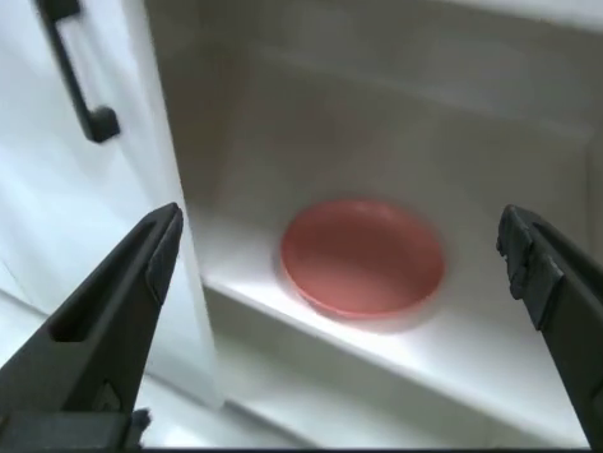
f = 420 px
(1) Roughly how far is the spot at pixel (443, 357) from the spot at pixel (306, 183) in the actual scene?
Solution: about 25.7 cm
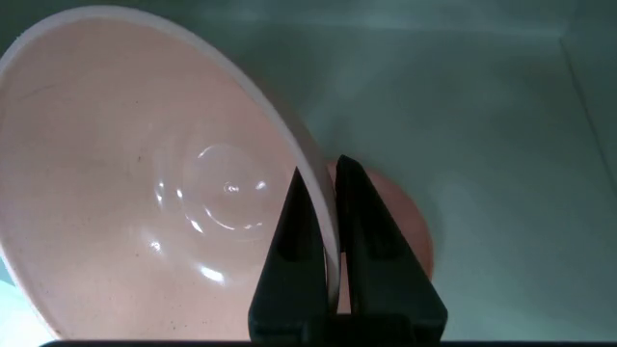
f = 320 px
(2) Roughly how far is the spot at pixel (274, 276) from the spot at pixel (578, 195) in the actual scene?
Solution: about 28.4 cm
